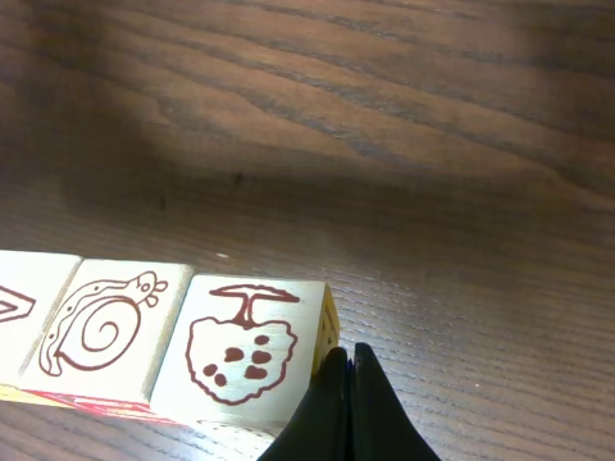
1. The point at (359, 420) vs the point at (475, 154): is the first one farther from the camera?
a. Yes
b. No
b
2. Depth estimate for the point at (291, 87), please.
a. 18.3 cm
b. 2.3 cm
c. 4.6 cm
d. 9.2 cm
a
3. Estimate, in the real 3D scene, the distance from the point at (359, 420) to the point at (72, 112).
a. 13.6 cm
b. 20.9 cm
b
4. How far away from the viewer does the point at (205, 170) sit?
a. 18.9 cm
b. 10.0 cm
c. 2.7 cm
d. 5.2 cm
a
5. The point at (72, 112) is how far from the camera?
a. 39.7 cm
b. 20.9 cm
b
6. What is the distance between the camera and the point at (246, 199)?
a. 18.4 cm
b. 8.8 cm
a
